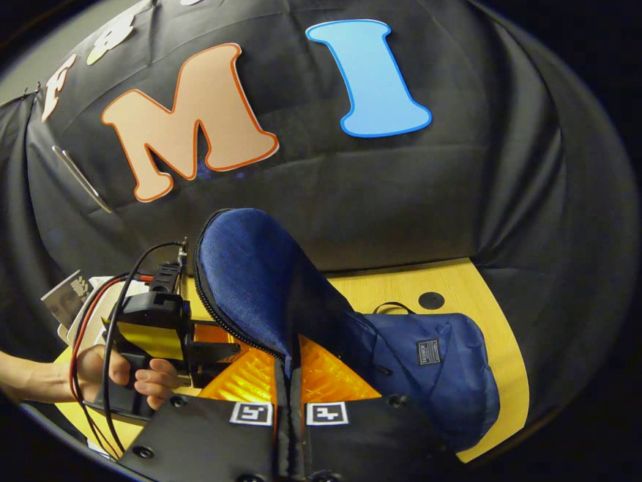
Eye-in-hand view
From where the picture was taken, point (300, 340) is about 126 mm away.
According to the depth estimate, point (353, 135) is 357 mm from the camera.
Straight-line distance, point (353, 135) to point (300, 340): 361 mm.
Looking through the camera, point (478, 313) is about 364 mm away.
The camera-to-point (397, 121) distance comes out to 338 mm.
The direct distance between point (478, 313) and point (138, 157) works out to 807 mm.
